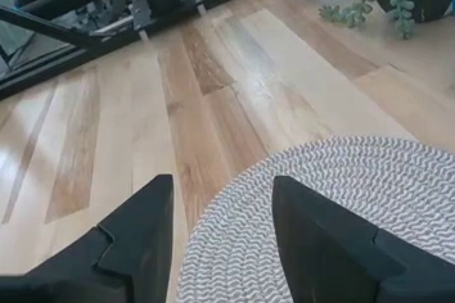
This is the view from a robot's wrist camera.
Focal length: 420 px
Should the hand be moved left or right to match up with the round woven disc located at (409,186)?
Going by the photo, right.
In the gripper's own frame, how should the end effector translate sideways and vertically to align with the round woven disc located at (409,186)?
Move the gripper 12.4 cm right and 7.0 cm down.
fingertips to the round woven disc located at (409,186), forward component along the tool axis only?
12.4 cm ahead.
